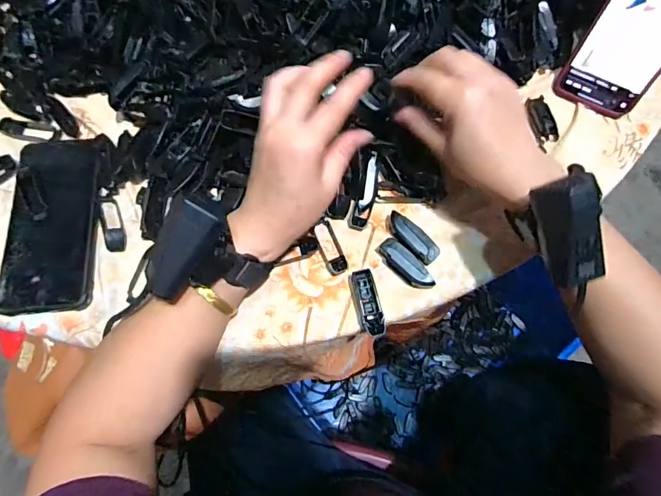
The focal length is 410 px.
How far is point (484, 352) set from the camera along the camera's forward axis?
111.6 centimetres

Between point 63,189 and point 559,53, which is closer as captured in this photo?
point 63,189

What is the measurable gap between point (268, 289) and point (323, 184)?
113mm

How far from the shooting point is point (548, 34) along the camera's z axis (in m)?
0.422

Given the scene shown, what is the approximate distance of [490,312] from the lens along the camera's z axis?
1.127 m

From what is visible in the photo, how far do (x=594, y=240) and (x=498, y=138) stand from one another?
92 millimetres

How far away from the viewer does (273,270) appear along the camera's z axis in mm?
361

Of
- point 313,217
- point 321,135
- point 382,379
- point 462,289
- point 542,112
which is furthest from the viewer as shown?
point 382,379

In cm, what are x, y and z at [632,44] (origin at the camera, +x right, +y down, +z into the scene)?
(27.9, -18.8, 37.8)

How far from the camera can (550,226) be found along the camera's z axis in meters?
0.261

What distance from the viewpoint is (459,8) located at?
0.385 m

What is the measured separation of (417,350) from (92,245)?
0.894m

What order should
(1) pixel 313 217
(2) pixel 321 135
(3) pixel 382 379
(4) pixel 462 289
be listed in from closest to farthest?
1. (2) pixel 321 135
2. (1) pixel 313 217
3. (4) pixel 462 289
4. (3) pixel 382 379

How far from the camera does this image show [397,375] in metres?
1.074

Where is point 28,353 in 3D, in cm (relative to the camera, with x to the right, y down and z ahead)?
(-39.5, 13.9, 53.6)

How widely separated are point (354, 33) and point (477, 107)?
0.157m

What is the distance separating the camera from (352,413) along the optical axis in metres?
1.041

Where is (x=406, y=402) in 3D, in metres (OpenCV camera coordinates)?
(0.195, 0.398, 1.052)

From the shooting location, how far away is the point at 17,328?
351mm

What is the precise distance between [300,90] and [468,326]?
0.985 meters

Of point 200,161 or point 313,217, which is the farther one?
point 200,161

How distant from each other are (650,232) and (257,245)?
1.473 metres

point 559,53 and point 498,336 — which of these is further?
point 498,336
